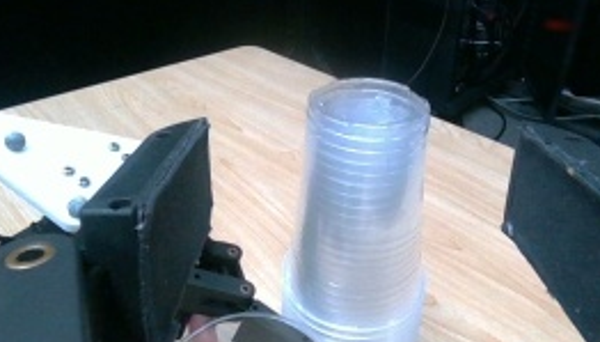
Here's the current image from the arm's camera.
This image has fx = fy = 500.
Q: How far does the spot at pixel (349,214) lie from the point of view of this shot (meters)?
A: 0.199 meters.
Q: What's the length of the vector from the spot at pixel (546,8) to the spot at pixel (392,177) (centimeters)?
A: 199.0 centimeters.
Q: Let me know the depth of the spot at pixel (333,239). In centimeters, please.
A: 20.8 centimeters.
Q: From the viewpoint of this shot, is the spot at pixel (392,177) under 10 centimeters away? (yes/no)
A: No.
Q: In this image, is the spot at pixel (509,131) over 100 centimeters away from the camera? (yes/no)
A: Yes.
